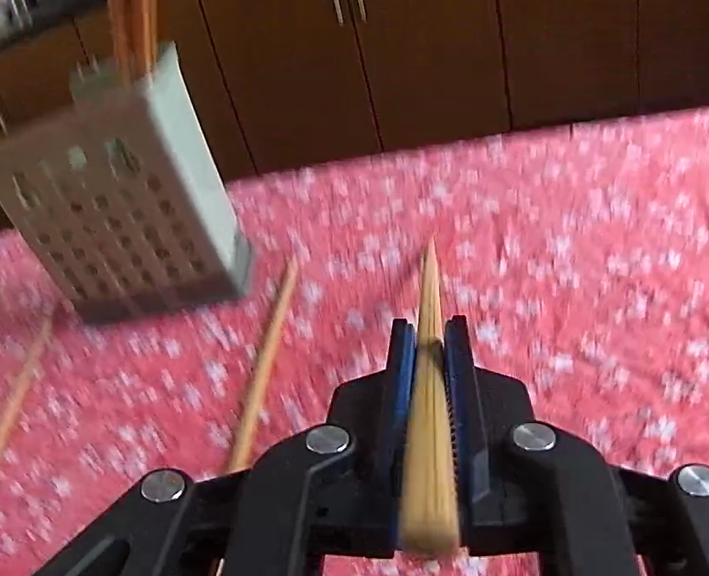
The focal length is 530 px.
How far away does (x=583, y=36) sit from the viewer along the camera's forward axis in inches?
48.89

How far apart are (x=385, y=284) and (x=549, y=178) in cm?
13.8

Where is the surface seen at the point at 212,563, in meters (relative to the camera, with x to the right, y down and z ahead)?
(-0.024, 0.045, 0.076)

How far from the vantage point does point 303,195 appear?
0.39 metres

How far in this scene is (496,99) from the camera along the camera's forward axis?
138.5cm

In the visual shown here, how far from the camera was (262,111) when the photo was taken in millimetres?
1410

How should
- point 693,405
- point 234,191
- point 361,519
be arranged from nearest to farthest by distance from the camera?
point 361,519
point 693,405
point 234,191

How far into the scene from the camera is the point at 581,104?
1390 millimetres

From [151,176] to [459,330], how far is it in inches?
8.02

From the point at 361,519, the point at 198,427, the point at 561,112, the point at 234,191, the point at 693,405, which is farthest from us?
the point at 561,112

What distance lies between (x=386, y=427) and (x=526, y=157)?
12.50 inches

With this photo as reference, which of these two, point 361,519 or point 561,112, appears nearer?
point 361,519

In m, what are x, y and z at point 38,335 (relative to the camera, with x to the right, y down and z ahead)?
(-0.234, 0.043, 0.345)

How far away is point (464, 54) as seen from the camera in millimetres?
1293

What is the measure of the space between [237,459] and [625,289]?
0.21 metres

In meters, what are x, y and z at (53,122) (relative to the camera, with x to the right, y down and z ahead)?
(-0.155, -0.075, 0.230)

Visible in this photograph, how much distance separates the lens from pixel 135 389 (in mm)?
287

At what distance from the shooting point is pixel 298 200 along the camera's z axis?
0.39m

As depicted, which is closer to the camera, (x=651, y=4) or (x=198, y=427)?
(x=198, y=427)

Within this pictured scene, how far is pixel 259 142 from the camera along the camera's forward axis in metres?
1.48

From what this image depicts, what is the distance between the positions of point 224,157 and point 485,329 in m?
1.38

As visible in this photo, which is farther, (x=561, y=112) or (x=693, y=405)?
(x=561, y=112)

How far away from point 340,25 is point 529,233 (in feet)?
3.73
